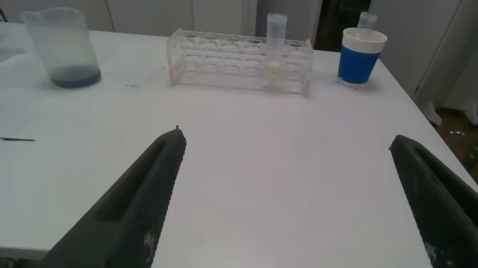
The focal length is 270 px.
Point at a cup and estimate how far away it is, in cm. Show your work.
Location: (363, 41)
Endpoints: (359, 83), (365, 28)
Size in the image = √((365 − 359)² + (83 − 28)²) = 55 px
Actual size ≈ 9.7 cm
Depth = focal length × actual size ÷ size in the image = 270 × 9.7 ÷ 55 = 47.6 cm
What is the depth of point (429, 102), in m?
1.740
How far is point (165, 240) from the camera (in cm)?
24.7
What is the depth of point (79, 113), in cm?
38.6
